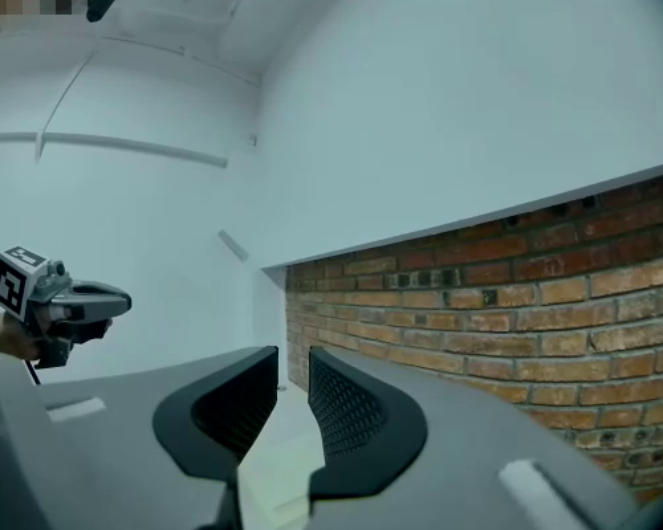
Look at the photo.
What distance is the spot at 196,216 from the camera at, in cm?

96.8 cm

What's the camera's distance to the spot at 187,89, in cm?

88.0 cm

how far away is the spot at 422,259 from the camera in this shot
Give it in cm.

57.9 cm

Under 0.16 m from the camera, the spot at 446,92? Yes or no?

no

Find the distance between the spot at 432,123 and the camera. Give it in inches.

14.8 in

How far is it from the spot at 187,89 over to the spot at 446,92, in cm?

161.6 cm

